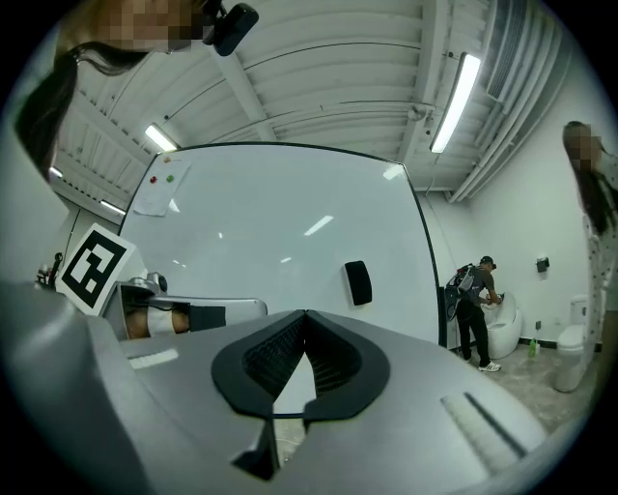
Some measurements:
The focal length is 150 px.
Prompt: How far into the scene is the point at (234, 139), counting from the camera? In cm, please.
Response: Maybe 136.5 centimeters.

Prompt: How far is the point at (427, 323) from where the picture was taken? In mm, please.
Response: It's about 351 millimeters away.

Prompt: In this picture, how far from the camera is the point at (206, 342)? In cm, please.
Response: About 5.1 centimeters from the camera.

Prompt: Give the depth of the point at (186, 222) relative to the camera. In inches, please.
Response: 13.4 inches from the camera.

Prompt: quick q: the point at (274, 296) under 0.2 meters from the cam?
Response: no

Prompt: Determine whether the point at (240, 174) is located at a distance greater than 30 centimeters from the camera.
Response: yes

